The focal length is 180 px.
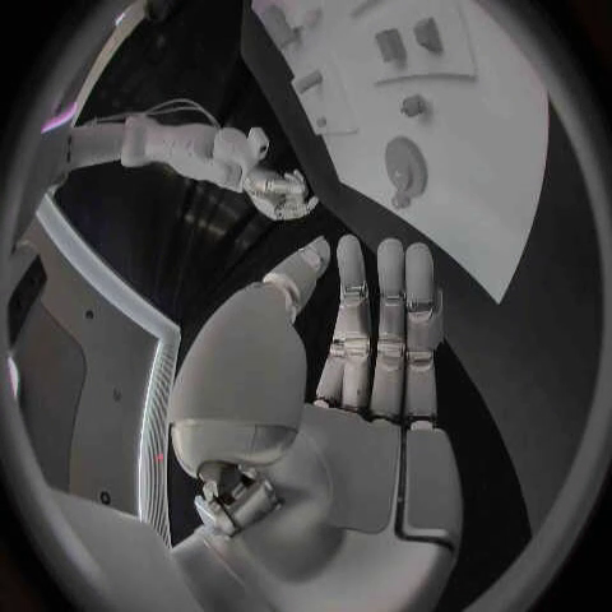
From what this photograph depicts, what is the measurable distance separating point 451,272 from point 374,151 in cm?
17.4

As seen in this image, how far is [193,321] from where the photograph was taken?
1412 millimetres

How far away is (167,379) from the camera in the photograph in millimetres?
1212

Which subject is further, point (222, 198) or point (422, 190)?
point (222, 198)

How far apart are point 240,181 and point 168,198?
3.909 ft

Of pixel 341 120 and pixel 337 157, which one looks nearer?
pixel 341 120

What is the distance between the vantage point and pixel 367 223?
385 mm

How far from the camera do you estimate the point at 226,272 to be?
1.296m

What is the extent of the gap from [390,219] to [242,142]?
0.278 meters

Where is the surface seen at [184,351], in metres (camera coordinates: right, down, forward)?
(-1.132, 0.326, 1.329)

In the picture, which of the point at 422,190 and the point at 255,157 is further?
the point at 255,157

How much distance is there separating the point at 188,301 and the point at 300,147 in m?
1.582

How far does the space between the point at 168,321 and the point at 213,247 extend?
1061 millimetres

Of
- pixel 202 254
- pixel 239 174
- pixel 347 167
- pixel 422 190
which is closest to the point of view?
pixel 422 190

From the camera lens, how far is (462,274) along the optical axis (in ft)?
0.563

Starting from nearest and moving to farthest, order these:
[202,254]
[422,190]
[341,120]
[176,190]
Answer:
[422,190], [341,120], [176,190], [202,254]

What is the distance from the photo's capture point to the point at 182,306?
1526 mm

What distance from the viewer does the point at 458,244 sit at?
0.149 metres

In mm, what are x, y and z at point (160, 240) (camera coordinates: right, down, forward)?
(-1246, -445, 1103)

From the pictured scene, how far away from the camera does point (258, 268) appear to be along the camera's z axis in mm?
1035

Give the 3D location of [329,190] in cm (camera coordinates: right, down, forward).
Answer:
(6.8, -30.2, 51.8)

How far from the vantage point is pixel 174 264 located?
1.244m

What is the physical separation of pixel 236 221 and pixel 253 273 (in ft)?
1.096
